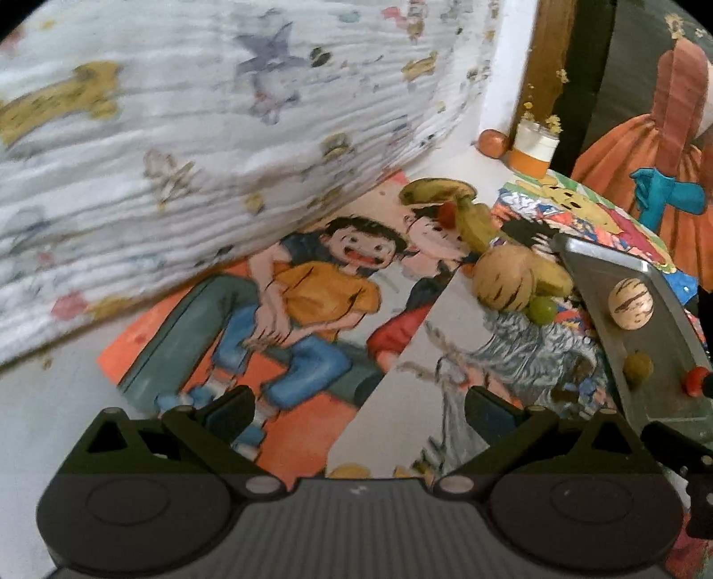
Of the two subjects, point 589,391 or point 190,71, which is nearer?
point 190,71

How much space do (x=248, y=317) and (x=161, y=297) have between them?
66 mm

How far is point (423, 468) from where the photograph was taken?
0.151m

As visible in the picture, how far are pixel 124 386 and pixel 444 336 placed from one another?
21.0cm

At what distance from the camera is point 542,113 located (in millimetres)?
518

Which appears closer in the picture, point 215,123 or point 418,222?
point 215,123

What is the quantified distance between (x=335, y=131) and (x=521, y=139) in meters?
0.465

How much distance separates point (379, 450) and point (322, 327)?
9.2 cm

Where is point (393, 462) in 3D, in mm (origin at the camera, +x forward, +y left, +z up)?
(153, -17, -77)

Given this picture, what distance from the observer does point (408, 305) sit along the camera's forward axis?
24.4 centimetres

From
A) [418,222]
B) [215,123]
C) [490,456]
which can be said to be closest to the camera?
[490,456]

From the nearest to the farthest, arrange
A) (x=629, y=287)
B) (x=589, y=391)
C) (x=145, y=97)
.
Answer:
(x=145, y=97), (x=589, y=391), (x=629, y=287)

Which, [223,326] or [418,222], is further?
[418,222]

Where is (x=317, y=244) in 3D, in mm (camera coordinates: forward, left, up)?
(279, 36, 55)

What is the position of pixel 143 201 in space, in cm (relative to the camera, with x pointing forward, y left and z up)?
(13.5, 10.9, 5.4)

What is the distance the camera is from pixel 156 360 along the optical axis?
0.570 ft

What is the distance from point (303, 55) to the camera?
15.8cm

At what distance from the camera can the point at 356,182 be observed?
287 millimetres

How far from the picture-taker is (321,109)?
19.8 cm

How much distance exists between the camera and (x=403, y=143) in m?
0.321

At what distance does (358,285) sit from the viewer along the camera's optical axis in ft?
0.826

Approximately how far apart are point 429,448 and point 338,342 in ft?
0.287
